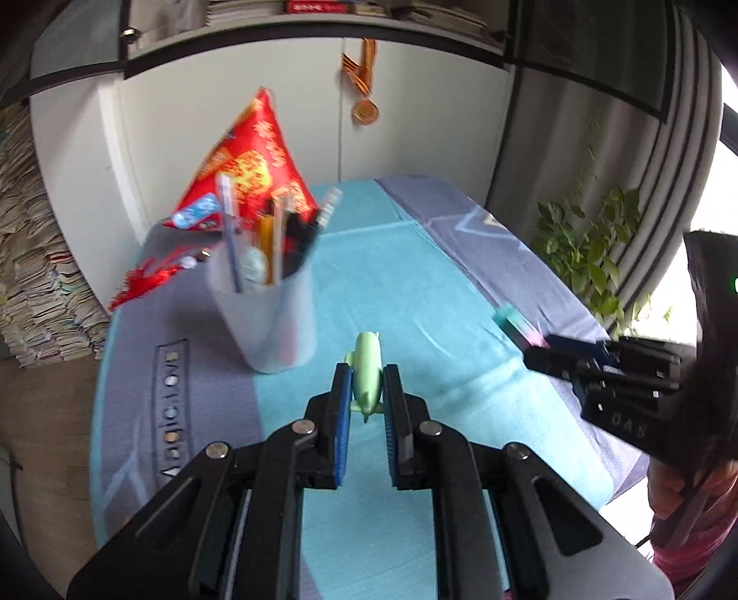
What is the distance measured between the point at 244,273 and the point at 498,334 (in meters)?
0.242

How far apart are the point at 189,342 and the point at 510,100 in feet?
3.387

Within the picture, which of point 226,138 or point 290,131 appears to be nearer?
point 226,138

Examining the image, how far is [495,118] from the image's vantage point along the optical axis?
2.256 ft

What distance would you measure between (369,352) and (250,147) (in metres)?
0.295

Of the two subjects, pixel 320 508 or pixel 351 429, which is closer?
pixel 320 508

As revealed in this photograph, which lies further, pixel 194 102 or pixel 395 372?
pixel 194 102

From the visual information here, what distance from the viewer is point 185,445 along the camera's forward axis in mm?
163

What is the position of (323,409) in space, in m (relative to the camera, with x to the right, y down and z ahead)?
(-0.016, 0.036, 0.088)

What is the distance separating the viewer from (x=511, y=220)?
88.4 cm

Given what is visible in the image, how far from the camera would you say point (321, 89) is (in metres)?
0.502

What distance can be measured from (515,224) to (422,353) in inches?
33.02

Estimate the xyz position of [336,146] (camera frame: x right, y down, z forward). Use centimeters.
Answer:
(-8.5, -38.2, 62.0)

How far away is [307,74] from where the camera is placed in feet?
1.518

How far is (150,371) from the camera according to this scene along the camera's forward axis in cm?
20.1

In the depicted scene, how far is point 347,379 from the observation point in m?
0.107

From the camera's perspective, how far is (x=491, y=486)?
6.2 centimetres

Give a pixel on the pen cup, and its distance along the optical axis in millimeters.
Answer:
(262, 304), 166 millimeters
